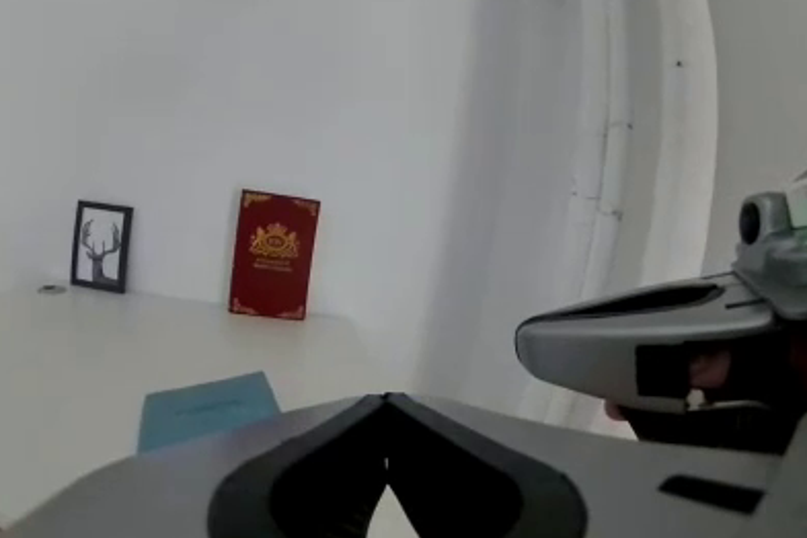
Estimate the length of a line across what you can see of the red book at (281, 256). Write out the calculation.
Real span ≈ 17.1 cm
Edges: (234, 250), (311, 260)
Apparent span = √((311 − 234)² + (260 − 250)²) = 78 px
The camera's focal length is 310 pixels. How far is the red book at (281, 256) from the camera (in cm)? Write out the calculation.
Distance = focal length × real span / apparent span = 310 × 17.1 / 78 = 68.0 cm
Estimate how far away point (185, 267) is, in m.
0.648
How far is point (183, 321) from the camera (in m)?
0.541
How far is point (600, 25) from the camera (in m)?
0.460
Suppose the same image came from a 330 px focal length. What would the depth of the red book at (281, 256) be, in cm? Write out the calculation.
Distance = focal length × real span / apparent span = 330 × 17.1 / 78 = 72.3 cm
